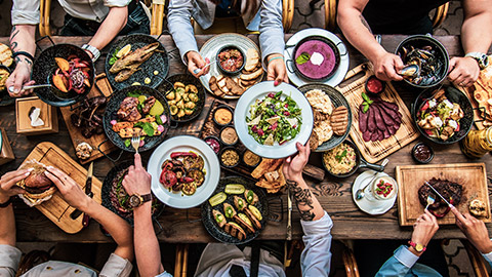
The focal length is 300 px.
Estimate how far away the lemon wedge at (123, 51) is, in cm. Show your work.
Edge pixels: (116, 56), (130, 44)
Actual span across the line of sight ≈ 13.9 cm
Apparent span = √((130 - 116)² + (56 - 44)²) = 18 px
Depth = focal length × actual span / apparent span = 300 × 13.9 / 18 = 231.7 cm
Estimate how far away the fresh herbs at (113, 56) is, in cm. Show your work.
Edge pixels: (107, 61), (120, 49)
Actual span across the line of sight ≈ 13.5 cm
Apparent span = √((120 - 107)² + (61 - 49)²) = 18 px
Depth = focal length × actual span / apparent span = 300 × 13.5 / 18 = 225.0 cm
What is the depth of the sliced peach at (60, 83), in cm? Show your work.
Edge pixels: (57, 74), (63, 92)
Actual span across the line of sight ≈ 12.6 cm
Apparent span = √((63 - 57)² + (92 - 74)²) = 19 px
Depth = focal length × actual span / apparent span = 300 × 12.6 / 19 = 198.9 cm
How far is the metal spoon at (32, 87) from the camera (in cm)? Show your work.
Edge pixels: (8, 89), (51, 86)
Actual span across the line of sight ≈ 28.1 cm
Apparent span = √((51 - 8)² + (89 - 86)²) = 43 px
Depth = focal length × actual span / apparent span = 300 × 28.1 / 43 = 196.0 cm
